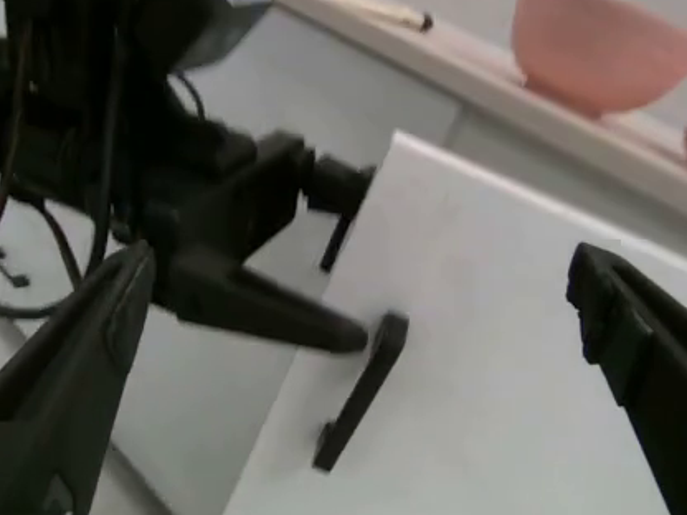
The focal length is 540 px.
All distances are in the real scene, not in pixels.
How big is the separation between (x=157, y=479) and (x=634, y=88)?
735 millimetres

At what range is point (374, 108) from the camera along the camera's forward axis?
420 millimetres

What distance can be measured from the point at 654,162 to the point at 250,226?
231mm

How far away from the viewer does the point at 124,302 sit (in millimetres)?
101

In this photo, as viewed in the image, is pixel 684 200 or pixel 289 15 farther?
pixel 289 15

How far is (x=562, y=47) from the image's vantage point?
384 millimetres

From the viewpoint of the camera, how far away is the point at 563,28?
1.243ft

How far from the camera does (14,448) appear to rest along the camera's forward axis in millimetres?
66

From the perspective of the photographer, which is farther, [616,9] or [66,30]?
[616,9]

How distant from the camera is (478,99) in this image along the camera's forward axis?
357mm

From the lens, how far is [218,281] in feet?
0.671

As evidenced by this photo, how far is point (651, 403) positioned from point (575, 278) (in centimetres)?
3.5

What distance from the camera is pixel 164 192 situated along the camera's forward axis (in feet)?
0.684

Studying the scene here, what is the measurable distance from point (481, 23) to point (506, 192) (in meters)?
0.870

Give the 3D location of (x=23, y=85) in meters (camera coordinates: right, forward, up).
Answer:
(-0.122, 0.201, 0.066)

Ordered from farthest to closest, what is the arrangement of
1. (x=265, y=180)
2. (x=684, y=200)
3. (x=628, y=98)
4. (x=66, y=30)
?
(x=628, y=98) > (x=684, y=200) > (x=265, y=180) > (x=66, y=30)

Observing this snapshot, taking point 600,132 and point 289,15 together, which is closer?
point 600,132

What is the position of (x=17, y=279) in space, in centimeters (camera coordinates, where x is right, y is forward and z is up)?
(-55.8, 89.2, -3.8)

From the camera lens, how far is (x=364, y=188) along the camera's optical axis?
0.232 meters

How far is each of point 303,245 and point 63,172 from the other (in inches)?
11.42

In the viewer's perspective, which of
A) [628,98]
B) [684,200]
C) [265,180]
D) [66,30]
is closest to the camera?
[66,30]

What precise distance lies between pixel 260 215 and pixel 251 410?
15.55 inches

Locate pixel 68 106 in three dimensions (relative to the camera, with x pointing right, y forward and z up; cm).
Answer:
(-10.5, 20.1, 5.7)
